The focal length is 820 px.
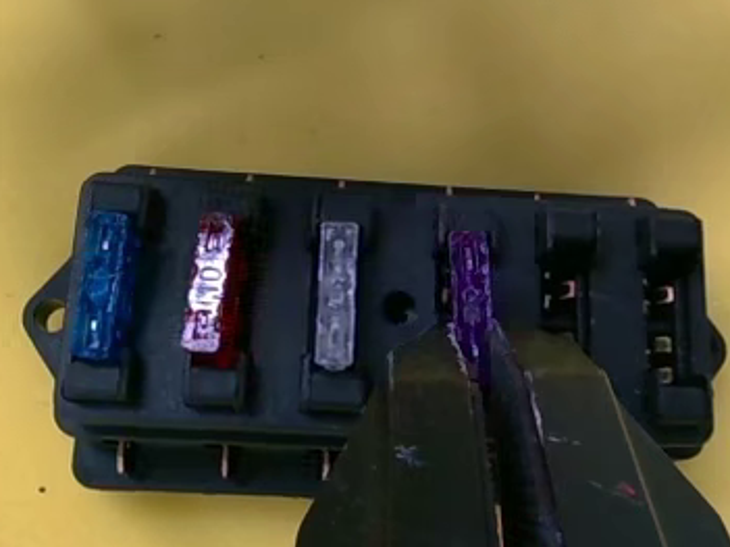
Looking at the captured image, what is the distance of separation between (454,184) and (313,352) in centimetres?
5.0

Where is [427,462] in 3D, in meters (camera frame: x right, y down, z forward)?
(0.005, 0.016, 0.068)

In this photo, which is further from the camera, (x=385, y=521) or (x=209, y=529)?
(x=209, y=529)

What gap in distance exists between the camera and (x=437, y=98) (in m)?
0.152

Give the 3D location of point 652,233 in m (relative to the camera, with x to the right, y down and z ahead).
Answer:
(0.042, -0.006, 0.117)

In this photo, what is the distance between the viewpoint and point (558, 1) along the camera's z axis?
158mm

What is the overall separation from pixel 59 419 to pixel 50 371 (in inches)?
0.79

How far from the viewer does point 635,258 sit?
0.119 metres

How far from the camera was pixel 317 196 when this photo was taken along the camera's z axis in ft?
0.392

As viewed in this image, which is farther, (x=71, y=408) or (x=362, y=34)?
(x=362, y=34)

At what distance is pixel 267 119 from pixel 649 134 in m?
0.071

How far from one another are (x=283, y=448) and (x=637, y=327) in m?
0.053

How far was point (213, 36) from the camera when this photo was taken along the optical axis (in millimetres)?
153

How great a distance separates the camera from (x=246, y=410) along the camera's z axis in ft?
0.370

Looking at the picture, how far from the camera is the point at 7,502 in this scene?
0.130m

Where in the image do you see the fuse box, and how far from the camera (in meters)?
[383,327], 0.114 meters

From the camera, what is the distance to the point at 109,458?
121mm

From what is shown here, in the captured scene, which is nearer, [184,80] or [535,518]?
[535,518]
